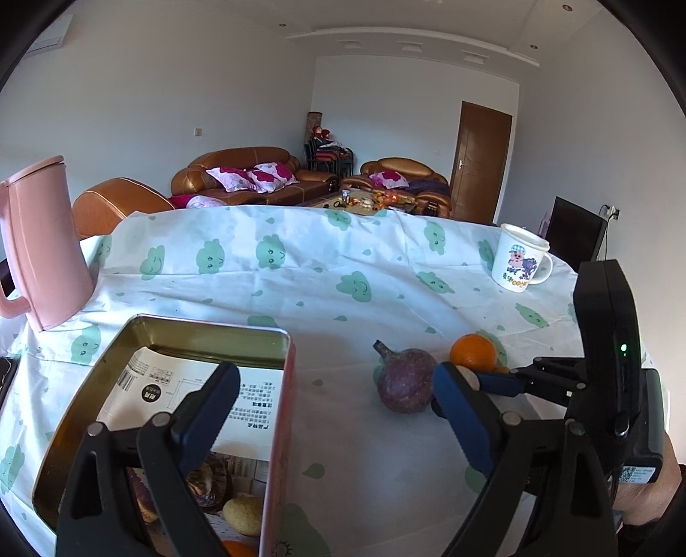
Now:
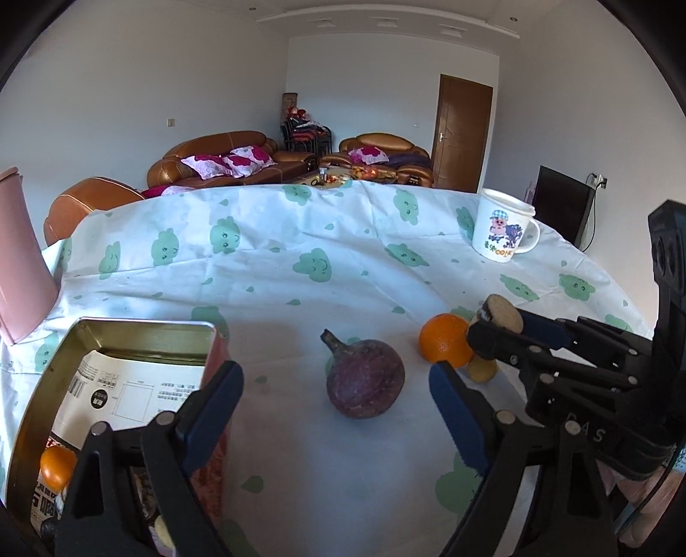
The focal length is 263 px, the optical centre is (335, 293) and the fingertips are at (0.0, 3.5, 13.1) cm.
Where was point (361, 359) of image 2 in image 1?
[407, 360]
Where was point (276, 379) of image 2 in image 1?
[331, 383]
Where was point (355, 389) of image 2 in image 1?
[403, 383]
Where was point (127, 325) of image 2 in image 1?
[187, 326]
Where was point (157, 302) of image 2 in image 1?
[209, 308]
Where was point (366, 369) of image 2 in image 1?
[411, 367]
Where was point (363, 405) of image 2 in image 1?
[410, 397]
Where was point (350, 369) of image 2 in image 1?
[399, 368]
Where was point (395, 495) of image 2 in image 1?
[434, 479]
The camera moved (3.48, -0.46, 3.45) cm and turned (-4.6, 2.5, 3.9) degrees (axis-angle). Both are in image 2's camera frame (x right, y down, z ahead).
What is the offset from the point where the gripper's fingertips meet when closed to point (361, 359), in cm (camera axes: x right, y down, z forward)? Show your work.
In image 1: (407, 360)
Lens distortion: too large to triangulate
Depth by eye: about 14.4 cm
Right of the camera = (x - centre x) * depth / focal length = (361 - 335) * 14.4 / 263 = 1.4 cm
Down from the camera = (y - centre y) * depth / focal length = (359 - 293) * 14.4 / 263 = 3.6 cm
From the fingertips = (right, down, depth) - fingertips = (1.4, 3.6, 14.4) - (0.0, 3.5, 13.1) = (1.4, 0.1, 1.3) cm
Would the fingertips close on that exact spot? maybe
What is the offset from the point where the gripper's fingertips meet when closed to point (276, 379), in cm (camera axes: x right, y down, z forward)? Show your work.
In image 1: (331, 383)
Lens distortion: too large to triangulate
Depth by eye: about 17.8 cm
Right of the camera: about -4.3 cm
Down from the camera: about 6.2 cm
From the fingertips = (right, down, depth) - fingertips = (-4.3, 6.2, 17.8) - (0.0, 3.5, 13.1) = (-4.3, 2.7, 4.7) cm
Would the fingertips close on that exact spot? no
